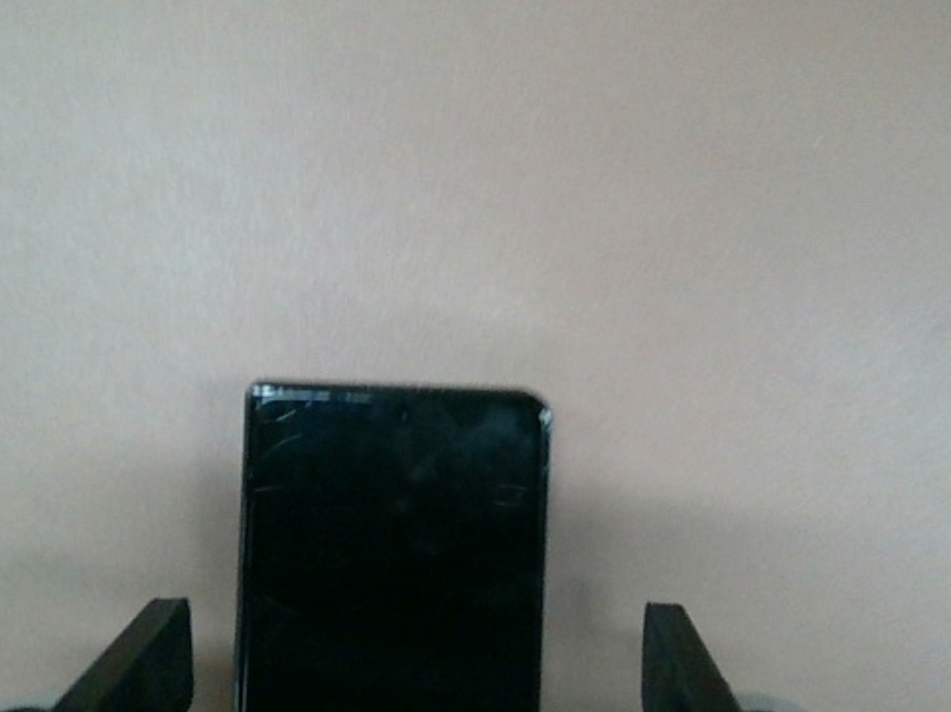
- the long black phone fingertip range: 1.3 centimeters.
